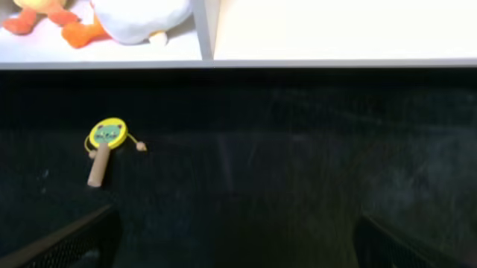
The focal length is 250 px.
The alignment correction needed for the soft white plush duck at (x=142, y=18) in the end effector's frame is 111mm to the left and 63mm up.
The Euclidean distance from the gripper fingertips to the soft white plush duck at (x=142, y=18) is 265mm.
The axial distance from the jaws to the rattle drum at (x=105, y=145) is 207mm.
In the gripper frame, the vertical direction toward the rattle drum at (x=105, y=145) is down.
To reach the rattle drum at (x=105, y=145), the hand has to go left.
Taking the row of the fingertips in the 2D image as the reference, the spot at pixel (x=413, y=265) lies below it.
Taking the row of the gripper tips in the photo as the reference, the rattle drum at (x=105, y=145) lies above it.
